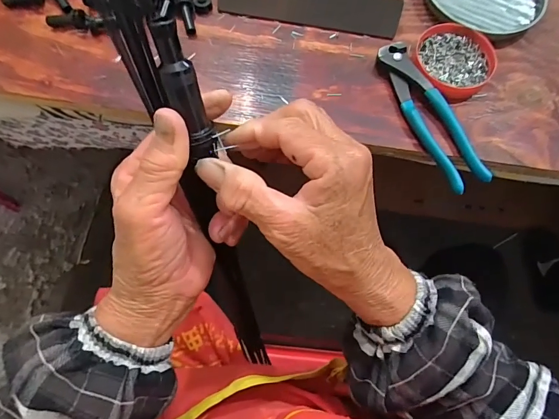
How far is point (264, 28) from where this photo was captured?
402mm

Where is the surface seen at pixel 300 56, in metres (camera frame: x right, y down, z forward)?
(0.022, -0.159, 0.392)

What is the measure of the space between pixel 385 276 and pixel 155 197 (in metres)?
0.139

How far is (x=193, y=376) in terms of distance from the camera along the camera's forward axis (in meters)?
0.369

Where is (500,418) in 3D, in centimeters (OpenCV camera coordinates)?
(13.4, 12.7, 22.0)

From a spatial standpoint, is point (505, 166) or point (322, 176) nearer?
point (322, 176)

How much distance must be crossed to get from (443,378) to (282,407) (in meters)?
0.146

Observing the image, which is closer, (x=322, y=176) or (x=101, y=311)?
(x=322, y=176)

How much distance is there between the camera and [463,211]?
1.272m

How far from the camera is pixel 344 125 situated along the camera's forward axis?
0.363m

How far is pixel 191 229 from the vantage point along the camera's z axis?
26.4cm

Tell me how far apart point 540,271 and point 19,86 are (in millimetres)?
1270

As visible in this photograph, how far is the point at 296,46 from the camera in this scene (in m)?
0.395

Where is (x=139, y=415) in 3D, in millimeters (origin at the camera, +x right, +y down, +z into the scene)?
(-89, 131, 248)

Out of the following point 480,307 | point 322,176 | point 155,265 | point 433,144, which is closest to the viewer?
point 322,176

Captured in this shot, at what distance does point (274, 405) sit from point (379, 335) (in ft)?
0.429

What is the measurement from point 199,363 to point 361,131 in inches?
12.90

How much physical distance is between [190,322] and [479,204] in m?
1.110

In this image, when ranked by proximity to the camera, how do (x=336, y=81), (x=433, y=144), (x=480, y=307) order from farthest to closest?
(x=336, y=81) > (x=433, y=144) > (x=480, y=307)

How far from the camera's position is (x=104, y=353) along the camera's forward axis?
23.1 centimetres

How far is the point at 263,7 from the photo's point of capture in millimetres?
404

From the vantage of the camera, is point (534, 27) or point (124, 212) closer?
point (124, 212)

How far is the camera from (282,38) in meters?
0.398
